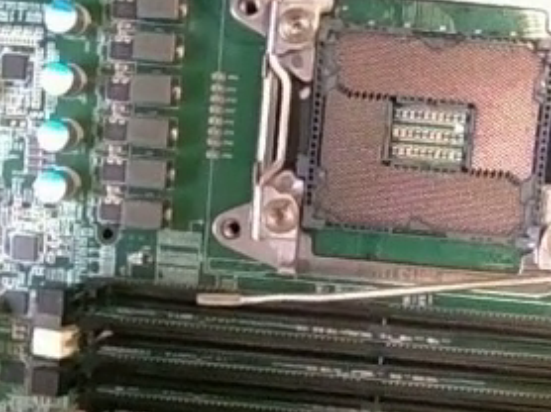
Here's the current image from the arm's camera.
Could you estimate how far the spot at [238, 403] is from the camera in cm? Reply in plain English.
It's about 20.0cm away.
Please determine how far apart the spot at [161, 88] and the spot at [244, 258] are. Use cm. Reply in plain English.
~4.7cm
Please report the distance between the lens and the spot at [304, 24]. Use cm. Reply in plain English.
About 18.9cm.
Find the depth of the spot at [244, 258]. Use cm. Reply in plain English.
Somewhere near 20.0cm.
depth of the spot at [373, 155]
Use cm. Reply in plain English.
Roughly 19.3cm from the viewpoint.
